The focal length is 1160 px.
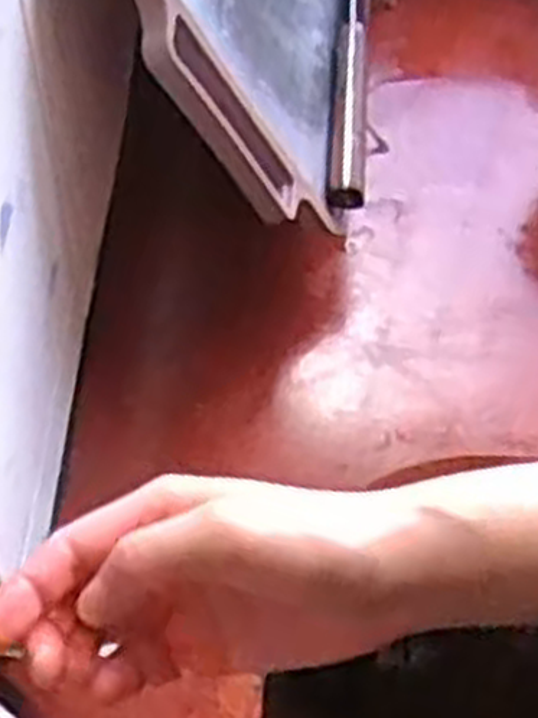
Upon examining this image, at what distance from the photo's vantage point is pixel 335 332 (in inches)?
28.29

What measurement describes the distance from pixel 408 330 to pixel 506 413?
7.8 cm

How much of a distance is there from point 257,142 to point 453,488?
26.2 centimetres

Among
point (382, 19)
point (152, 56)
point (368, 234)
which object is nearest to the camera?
point (152, 56)

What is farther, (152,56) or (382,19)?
(382,19)

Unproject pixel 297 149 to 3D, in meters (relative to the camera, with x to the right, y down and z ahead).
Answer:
(0.016, -0.119, 0.646)

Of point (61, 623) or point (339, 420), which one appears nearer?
point (61, 623)

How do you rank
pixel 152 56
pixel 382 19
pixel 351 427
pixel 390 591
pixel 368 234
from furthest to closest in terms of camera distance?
pixel 382 19 → pixel 368 234 → pixel 351 427 → pixel 152 56 → pixel 390 591

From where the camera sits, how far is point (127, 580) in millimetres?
370

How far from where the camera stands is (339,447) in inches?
26.72

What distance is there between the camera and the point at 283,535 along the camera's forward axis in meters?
0.370

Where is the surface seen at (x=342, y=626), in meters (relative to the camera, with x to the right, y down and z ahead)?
(0.024, 0.087, 0.391)

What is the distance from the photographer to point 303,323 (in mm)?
730

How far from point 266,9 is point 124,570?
374mm

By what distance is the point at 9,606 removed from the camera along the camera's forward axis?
376 mm

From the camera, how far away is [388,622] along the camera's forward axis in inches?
15.51

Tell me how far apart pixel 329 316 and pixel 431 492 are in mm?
335

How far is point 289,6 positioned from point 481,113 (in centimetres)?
23.4

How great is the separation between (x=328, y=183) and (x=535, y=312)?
0.163m

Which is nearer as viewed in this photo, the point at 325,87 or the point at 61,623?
the point at 61,623

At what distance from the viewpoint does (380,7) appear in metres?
0.847

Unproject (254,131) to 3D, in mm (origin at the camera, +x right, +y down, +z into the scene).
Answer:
(-7, -119, 596)

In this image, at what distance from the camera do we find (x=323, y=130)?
684 mm
